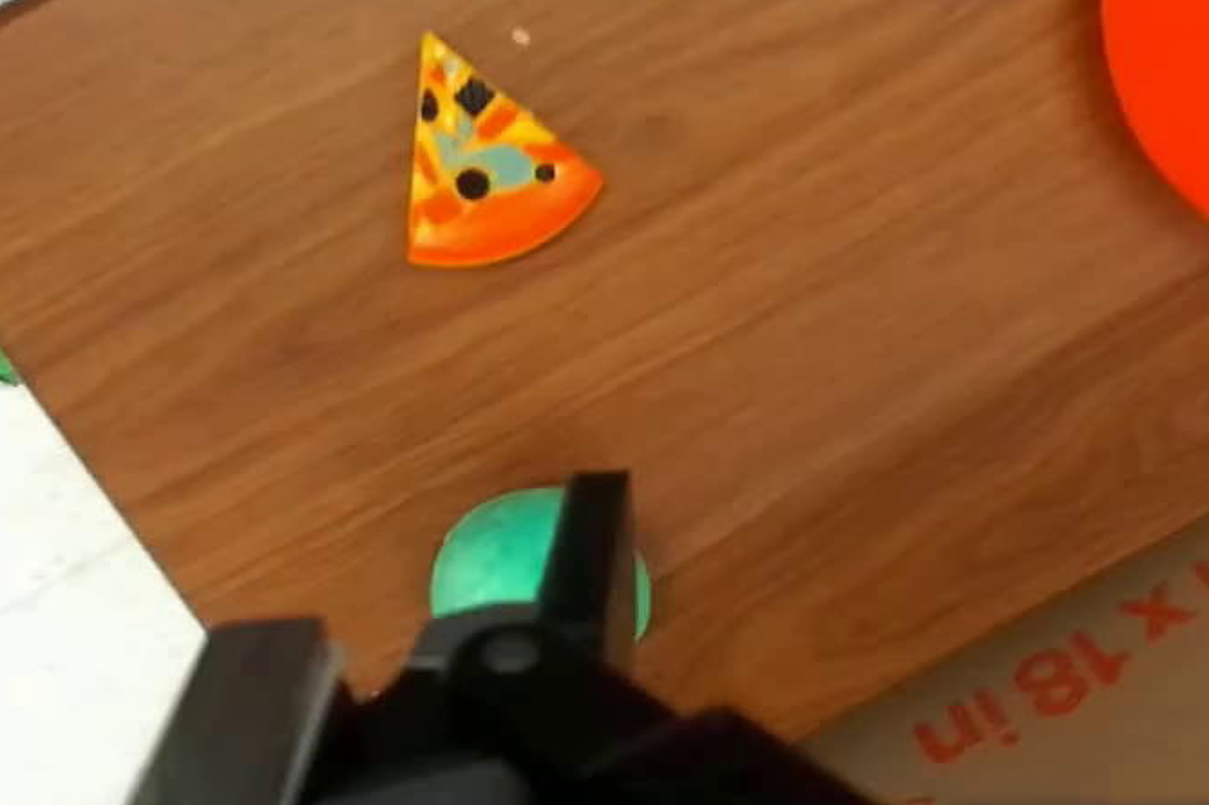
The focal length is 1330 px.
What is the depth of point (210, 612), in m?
0.437
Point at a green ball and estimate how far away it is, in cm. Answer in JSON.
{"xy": [500, 538], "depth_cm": 40.2}
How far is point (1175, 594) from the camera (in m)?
0.482
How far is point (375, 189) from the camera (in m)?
0.414
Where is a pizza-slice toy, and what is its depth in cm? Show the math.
Position in the image: (500, 185)
Edge pixels: (415, 149), (583, 162)
Size in the image = √((583 − 415)² + (162 − 149)²) = 169 px
Actual size ≈ 5.0 cm
Distance from the camera = focal length × actual size / size in the image = 1330 × 5.0 / 169 = 39.3 cm
